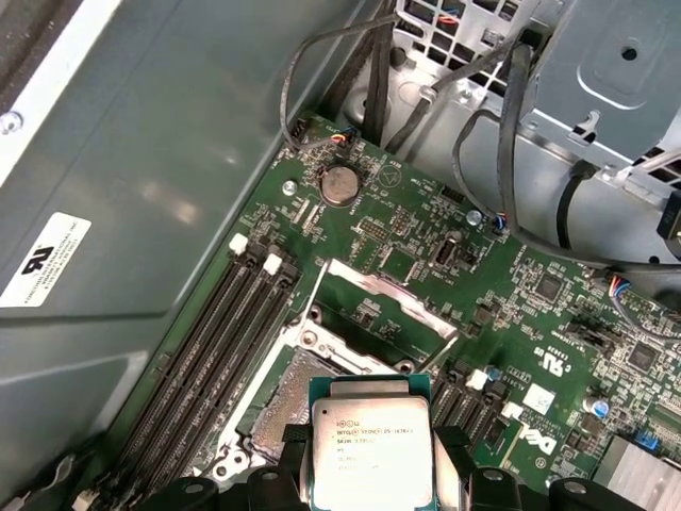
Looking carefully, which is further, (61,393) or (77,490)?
(77,490)

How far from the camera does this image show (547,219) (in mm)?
236

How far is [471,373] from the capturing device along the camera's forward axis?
202mm

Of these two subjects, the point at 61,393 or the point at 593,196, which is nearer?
the point at 61,393

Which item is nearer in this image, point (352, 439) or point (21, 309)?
point (21, 309)

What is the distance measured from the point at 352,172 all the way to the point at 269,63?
0.229 feet

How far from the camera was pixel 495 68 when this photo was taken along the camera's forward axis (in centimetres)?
21.8

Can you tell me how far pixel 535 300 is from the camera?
22.0 cm

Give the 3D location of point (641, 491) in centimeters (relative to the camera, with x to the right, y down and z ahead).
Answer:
(14.4, 11.0, 20.0)

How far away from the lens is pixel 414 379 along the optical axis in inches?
6.07

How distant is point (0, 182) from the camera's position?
82mm

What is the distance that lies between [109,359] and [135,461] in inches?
2.65

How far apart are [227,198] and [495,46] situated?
153mm

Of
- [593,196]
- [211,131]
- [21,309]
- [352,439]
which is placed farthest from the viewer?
[593,196]

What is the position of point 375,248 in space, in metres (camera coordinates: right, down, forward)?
(0.018, -0.007, 0.226)

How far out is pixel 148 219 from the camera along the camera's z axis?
15.8cm

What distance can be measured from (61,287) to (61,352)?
34 mm

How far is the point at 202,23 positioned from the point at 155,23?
2.0 centimetres

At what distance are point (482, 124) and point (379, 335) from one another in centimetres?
13.7

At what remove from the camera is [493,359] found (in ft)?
0.71

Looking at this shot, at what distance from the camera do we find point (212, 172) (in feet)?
0.60

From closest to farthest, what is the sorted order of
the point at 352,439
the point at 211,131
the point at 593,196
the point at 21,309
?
the point at 21,309 → the point at 352,439 → the point at 211,131 → the point at 593,196

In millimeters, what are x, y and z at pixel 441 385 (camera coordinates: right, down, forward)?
(51, 63, 212)
